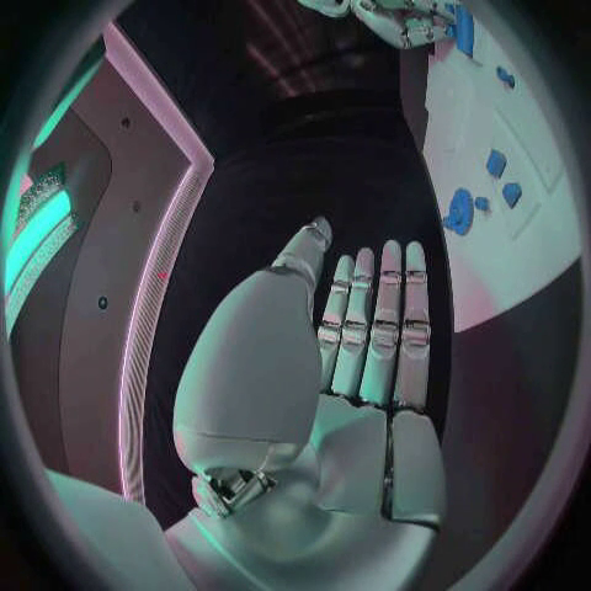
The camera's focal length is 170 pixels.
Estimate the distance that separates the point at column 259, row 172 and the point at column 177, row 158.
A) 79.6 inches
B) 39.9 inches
B

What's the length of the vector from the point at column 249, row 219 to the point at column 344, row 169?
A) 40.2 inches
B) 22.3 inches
B

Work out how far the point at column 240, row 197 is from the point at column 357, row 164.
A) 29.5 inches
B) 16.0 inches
A

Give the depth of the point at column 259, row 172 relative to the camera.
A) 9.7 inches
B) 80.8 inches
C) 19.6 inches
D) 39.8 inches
D

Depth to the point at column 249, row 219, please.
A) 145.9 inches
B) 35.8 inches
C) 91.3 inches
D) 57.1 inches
B

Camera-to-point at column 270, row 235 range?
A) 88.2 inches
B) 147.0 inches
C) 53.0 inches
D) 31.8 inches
D

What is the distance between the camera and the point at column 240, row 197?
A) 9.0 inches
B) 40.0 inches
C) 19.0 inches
B

